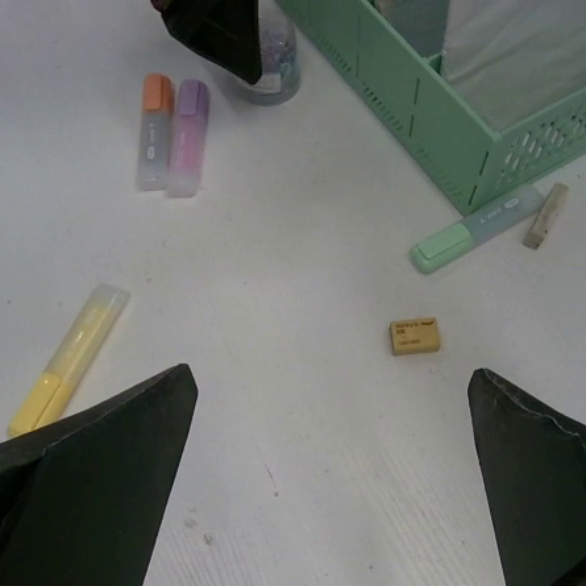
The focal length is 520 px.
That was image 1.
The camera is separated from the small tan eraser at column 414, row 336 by 36 centimetres.
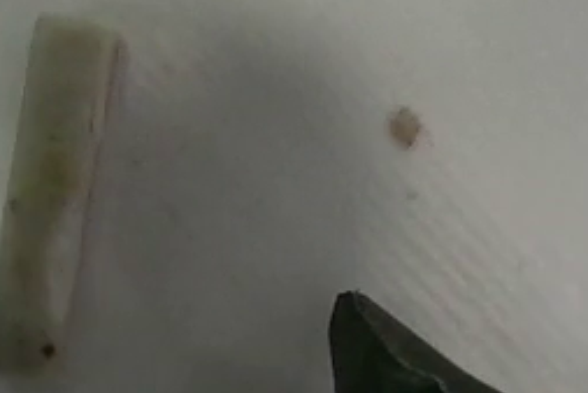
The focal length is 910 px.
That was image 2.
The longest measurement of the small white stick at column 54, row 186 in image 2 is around 6 centimetres.
